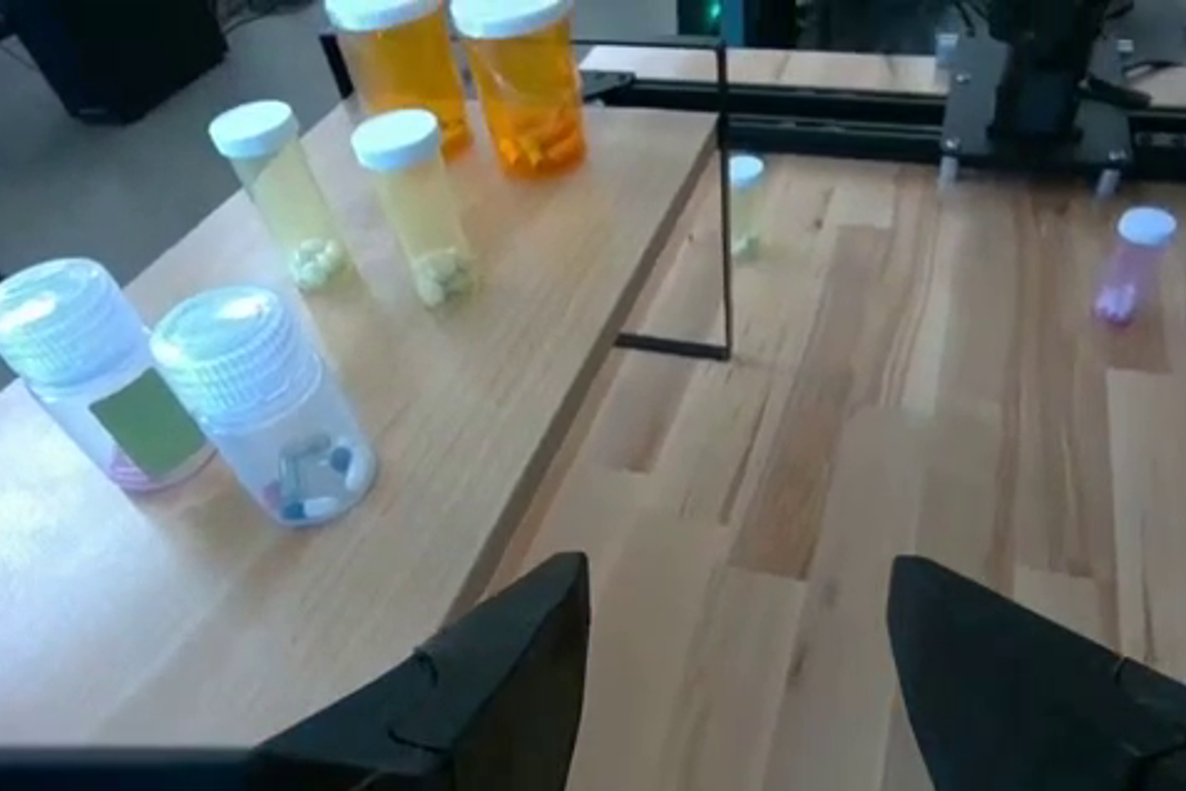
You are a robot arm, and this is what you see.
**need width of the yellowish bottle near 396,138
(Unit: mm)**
23

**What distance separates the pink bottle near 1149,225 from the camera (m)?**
0.426

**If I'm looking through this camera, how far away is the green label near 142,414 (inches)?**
8.7

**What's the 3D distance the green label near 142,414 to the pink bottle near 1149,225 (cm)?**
46.2

